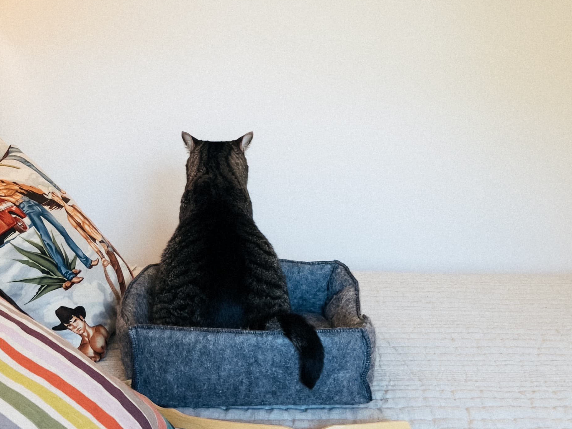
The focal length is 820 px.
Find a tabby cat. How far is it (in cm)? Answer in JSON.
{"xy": [227, 258], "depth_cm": 149.3}
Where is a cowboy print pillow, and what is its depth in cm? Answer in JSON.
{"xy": [33, 248], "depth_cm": 141.3}
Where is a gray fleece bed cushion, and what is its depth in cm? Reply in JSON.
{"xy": [251, 349], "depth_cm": 131.5}
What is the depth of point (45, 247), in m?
1.433
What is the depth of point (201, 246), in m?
1.522
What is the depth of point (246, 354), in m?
1.312
